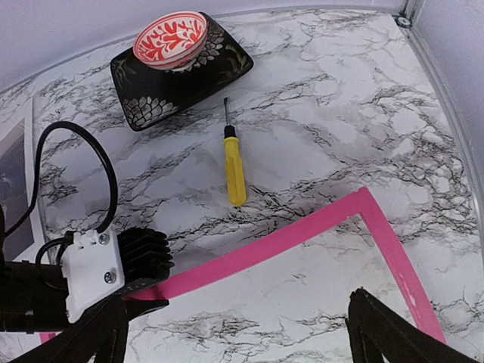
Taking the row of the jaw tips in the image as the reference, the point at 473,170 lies above it.
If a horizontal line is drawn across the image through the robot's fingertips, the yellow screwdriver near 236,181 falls above it.
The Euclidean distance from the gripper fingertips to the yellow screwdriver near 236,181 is 20cm.
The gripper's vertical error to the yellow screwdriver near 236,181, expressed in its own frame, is 4cm down.
